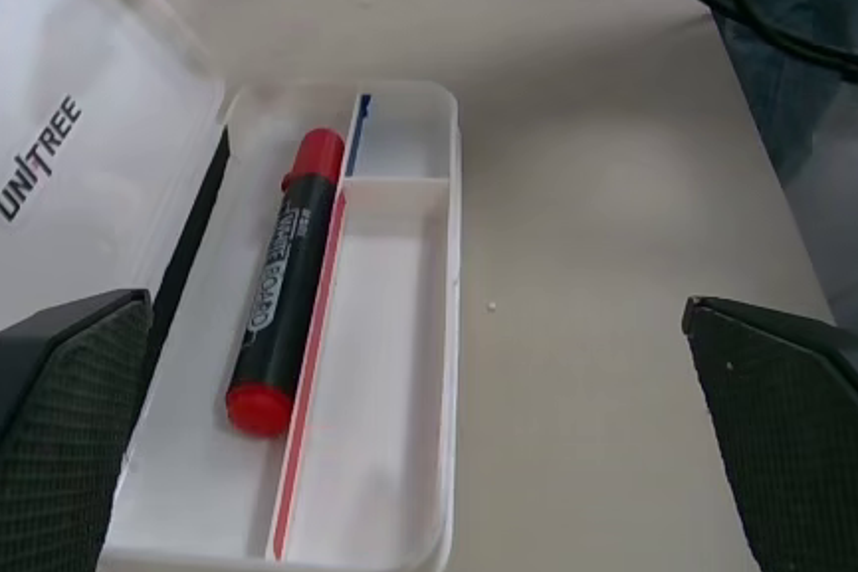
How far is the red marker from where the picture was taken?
The camera is separated from the red marker by 20.8 cm.

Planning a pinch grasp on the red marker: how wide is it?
The red marker is roughly 1.6 cm across.

